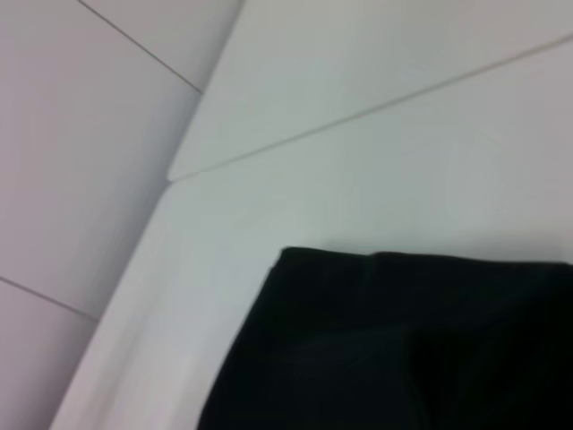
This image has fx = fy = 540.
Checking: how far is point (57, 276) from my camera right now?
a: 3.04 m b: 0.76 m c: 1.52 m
b

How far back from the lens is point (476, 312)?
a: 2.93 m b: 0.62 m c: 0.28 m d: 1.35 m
c

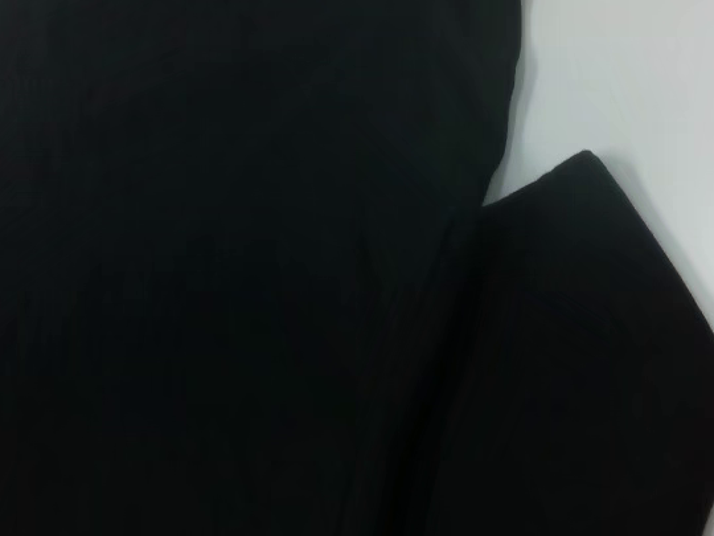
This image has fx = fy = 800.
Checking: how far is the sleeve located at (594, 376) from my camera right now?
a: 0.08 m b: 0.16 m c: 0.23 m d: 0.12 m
c

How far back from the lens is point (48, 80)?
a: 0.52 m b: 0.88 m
a

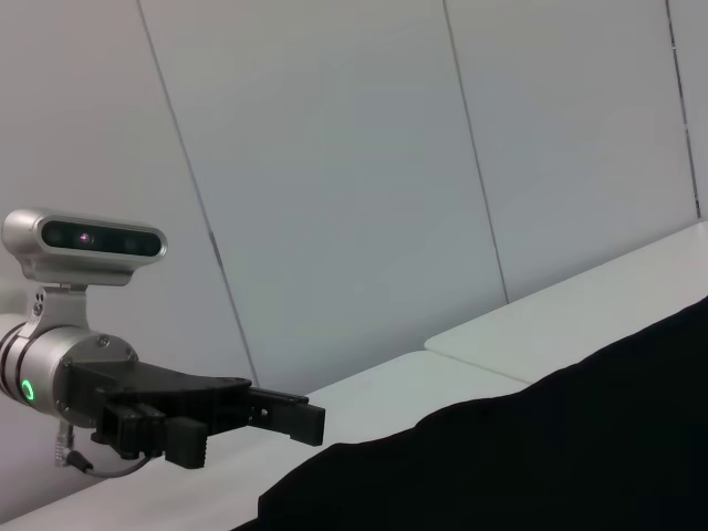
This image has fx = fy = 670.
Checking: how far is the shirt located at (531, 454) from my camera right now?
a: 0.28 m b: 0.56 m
b

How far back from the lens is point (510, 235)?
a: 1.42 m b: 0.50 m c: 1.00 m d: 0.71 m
c

